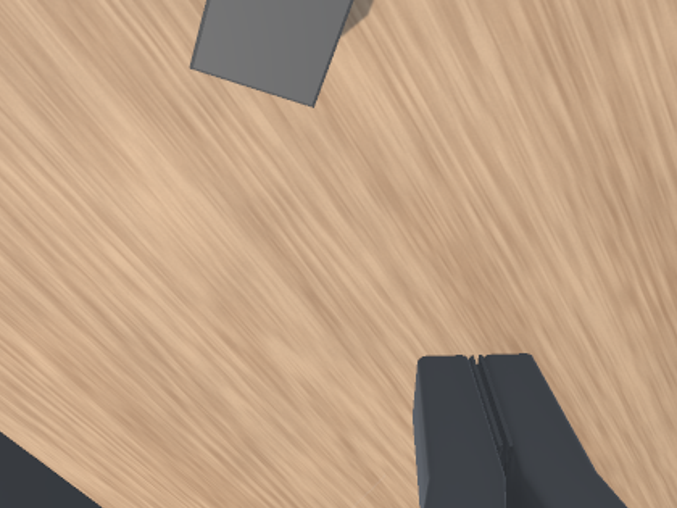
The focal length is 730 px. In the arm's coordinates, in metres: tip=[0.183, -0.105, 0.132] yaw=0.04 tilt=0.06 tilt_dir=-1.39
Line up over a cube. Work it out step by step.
Cube: pixel (271, 44)
Going straight down, the gripper lands at: (391, 114)
Error right in the image ≈ -0.032 m
Error up in the image ≈ 0.031 m
Image right, in the arm's axes = (cos(yaw), sin(yaw)) = (cos(0.04), sin(0.04)) = (0.999, 0.040)
Image up, in the arm's axes = (-sin(yaw), cos(yaw)) = (-0.040, 0.999)
Move = error right × image right + error up × image up = -0.032 × (0.999, 0.040) + 0.031 × (-0.040, 0.999) = (-0.033, 0.030) m
Target = tip + move = (0.183, -0.105) + (-0.033, 0.030) = (0.150, -0.075) m
Distance to move = √((-0.033)² + 0.030²) = 0.045 m
Lined up before moving (within 0.02 m)? 0.045 ≥ 0.02, so no
